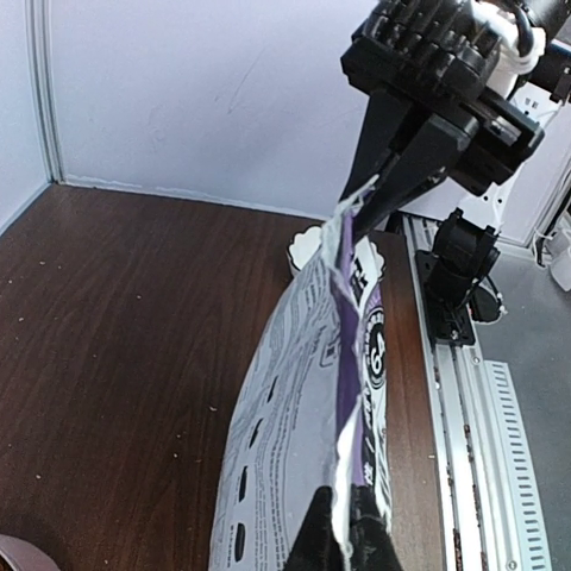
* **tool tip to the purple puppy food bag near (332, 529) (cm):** 2.2
